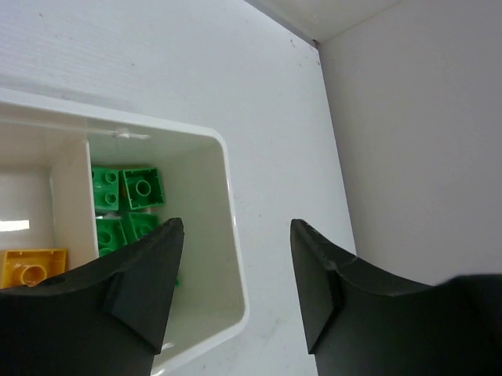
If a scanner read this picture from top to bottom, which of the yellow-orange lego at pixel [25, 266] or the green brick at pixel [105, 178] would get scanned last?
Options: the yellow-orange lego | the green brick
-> the yellow-orange lego
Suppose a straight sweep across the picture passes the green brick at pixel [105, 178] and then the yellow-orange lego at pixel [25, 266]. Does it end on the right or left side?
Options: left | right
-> left
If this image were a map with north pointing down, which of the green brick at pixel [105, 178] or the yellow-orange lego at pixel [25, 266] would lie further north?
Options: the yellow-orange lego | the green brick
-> the yellow-orange lego
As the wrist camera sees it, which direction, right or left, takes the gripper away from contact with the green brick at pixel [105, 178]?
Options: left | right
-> right
